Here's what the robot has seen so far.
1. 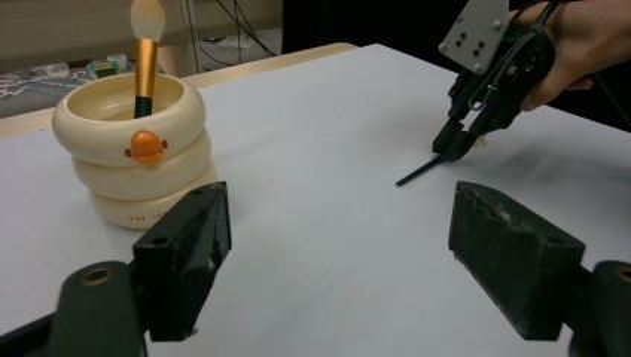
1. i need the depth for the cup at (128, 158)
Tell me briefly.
21.2 centimeters or so.
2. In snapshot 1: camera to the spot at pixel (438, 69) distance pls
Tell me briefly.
About 60.0 centimeters from the camera.
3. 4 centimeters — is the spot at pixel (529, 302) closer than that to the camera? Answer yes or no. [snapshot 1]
No
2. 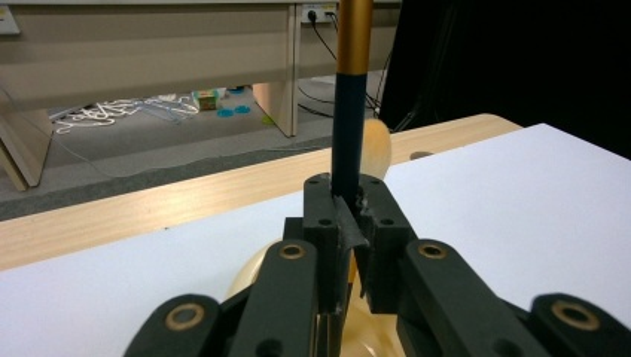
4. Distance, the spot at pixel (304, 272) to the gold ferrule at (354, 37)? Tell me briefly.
Somewhere around 5.8 centimeters.
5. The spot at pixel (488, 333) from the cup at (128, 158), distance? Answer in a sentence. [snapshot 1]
That's roughly 26.8 centimeters.
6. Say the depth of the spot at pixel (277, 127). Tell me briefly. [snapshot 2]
Maybe 191.1 centimeters.
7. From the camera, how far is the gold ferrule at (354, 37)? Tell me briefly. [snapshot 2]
8.1 centimeters from the camera.
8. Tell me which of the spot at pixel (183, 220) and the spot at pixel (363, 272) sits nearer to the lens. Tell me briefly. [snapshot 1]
The spot at pixel (183, 220).
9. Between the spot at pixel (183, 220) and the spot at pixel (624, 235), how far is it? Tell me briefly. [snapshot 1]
Around 38.9 centimeters, point to point.
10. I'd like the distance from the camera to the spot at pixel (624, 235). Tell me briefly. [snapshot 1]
Close to 29.7 centimeters.
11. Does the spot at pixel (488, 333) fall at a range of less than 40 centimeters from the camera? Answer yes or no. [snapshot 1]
Yes
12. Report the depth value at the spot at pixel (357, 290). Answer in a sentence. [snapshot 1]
I'd estimate 23.5 centimeters.
